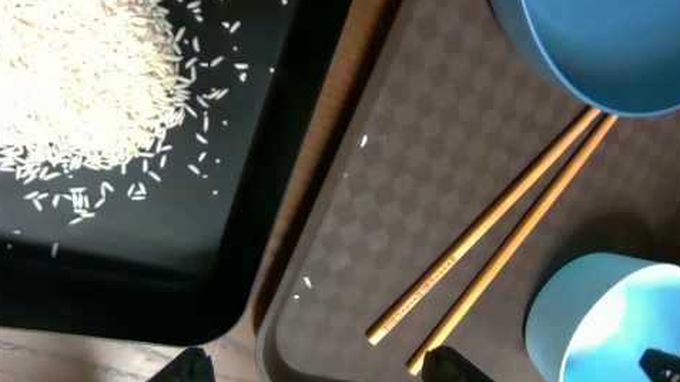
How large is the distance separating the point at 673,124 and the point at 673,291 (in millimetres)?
117

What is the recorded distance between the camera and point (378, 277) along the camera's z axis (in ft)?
0.920

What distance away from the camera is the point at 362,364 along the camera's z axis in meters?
0.296

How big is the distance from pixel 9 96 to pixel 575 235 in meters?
0.346

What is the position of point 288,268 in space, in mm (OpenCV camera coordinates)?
(-28, 42, 249)

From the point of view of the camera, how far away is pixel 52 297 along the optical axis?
0.198 metres

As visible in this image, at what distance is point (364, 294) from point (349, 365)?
0.167ft

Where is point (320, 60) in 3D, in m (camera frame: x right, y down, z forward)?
(-0.009, -0.056, 0.200)

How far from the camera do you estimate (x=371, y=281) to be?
0.280 meters

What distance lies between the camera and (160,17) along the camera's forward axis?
0.198m

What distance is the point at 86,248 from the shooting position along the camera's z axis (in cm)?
21.2

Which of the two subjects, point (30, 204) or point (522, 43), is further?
point (522, 43)

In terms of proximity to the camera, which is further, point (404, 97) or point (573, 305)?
point (573, 305)

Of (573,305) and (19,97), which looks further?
(573,305)

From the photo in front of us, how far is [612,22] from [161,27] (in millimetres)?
256

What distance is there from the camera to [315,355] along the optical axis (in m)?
0.280

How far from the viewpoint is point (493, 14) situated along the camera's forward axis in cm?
26.0

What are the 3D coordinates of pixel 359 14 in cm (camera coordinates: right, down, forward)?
(0.9, -8.7, 23.2)

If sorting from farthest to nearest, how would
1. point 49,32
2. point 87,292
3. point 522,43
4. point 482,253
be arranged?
1. point 482,253
2. point 522,43
3. point 87,292
4. point 49,32

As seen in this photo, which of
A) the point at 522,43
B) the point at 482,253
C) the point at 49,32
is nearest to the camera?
the point at 49,32

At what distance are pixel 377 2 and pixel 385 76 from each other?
0.036 meters

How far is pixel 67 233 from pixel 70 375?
0.266ft

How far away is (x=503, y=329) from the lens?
0.336 metres
